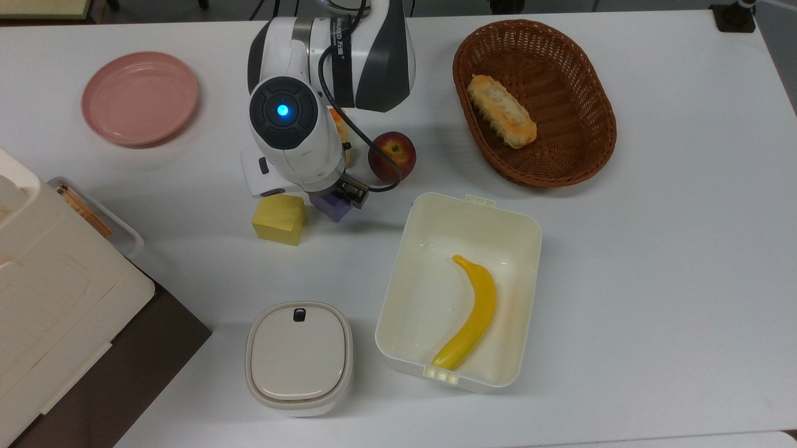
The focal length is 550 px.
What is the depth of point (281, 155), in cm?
56.6
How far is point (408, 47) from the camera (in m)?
0.606
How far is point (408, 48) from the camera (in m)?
0.606
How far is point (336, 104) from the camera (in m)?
0.635
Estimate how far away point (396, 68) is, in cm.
59.6
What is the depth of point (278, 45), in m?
0.587
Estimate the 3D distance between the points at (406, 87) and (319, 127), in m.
0.123
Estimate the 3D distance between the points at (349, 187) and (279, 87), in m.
0.261
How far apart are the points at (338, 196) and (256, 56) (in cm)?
26.7
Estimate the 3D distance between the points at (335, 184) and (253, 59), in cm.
20.4
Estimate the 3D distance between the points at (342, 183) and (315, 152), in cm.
19.7
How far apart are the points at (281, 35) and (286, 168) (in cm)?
14.1
